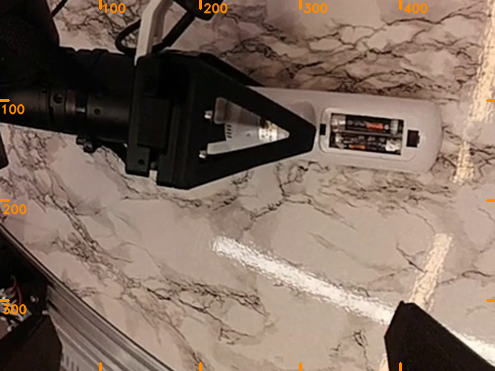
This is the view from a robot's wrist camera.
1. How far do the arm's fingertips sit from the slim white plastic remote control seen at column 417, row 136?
Looks like 18.6 centimetres.
